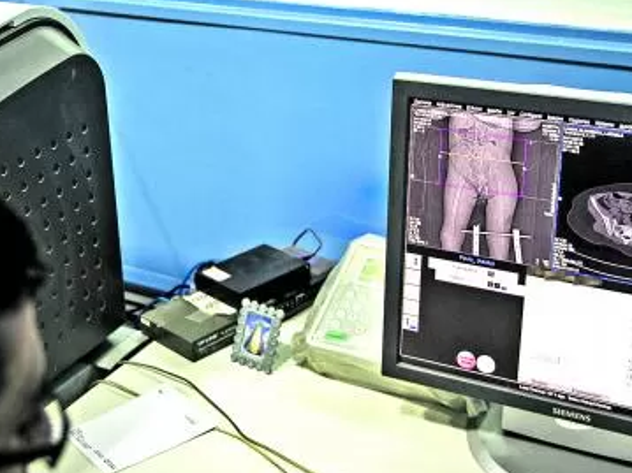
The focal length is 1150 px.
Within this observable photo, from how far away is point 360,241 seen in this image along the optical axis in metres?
1.61

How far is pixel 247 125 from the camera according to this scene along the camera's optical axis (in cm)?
170

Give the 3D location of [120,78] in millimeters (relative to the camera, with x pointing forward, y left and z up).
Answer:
(1772, 305, 248)

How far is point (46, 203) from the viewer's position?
4.51 feet

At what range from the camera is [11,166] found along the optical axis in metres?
1.31

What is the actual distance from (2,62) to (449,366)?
631 mm

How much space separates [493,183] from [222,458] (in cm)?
45

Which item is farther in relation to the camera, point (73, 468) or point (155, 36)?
point (155, 36)

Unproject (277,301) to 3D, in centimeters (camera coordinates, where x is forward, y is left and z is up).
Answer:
(163, 6, -9)

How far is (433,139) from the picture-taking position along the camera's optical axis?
4.07ft

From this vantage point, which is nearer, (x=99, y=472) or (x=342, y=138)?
(x=99, y=472)

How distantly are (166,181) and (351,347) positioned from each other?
494 mm

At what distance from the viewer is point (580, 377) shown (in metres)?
1.29

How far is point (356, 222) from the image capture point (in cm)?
169

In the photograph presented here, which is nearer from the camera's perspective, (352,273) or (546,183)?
(546,183)

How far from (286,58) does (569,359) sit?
0.60 meters

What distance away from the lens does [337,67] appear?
161 cm

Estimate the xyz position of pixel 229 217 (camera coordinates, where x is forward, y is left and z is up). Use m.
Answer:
(1.79, 0.13, 0.03)

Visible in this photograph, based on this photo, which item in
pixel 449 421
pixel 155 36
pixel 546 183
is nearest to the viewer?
pixel 546 183

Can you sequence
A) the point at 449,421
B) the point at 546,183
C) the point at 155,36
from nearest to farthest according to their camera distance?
the point at 546,183 → the point at 449,421 → the point at 155,36

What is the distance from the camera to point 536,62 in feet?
4.90

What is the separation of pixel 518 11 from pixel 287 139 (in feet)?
1.24

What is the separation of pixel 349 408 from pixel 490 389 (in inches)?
8.0
